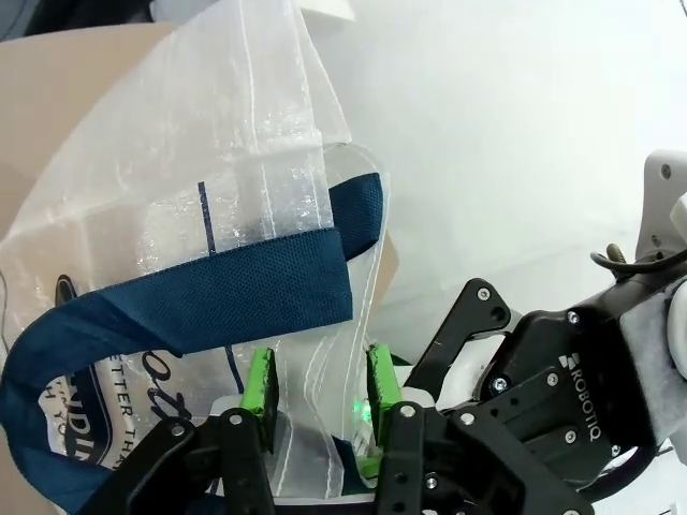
pixel (566, 151) distance from lens: 93.3 centimeters
3D distance between pixel (426, 255) and pixel (531, 121): 57.1 centimeters
pixel (507, 322) depth: 14.7 centimeters
closer one (pixel (531, 121), pixel (145, 472)): Pixel (145, 472)
direct distance pixel (566, 151)–pixel (394, 170): 56.5 centimeters
measured depth of pixel (523, 92): 94.1 centimeters
pixel (394, 170) range from camera: 127.6 centimeters
distance from pixel (507, 322) to pixel (523, 92): 103.6 centimeters
